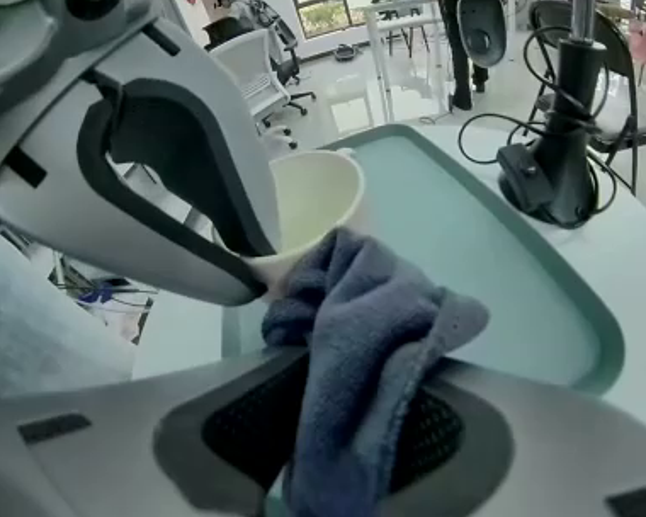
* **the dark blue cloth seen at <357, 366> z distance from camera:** 0.079 m
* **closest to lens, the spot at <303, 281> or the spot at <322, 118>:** the spot at <303, 281>
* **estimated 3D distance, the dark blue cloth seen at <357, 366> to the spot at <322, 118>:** 2.232 m
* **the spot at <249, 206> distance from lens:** 0.099 m
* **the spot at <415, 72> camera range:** 2.189 m
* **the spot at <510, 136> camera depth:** 0.177 m
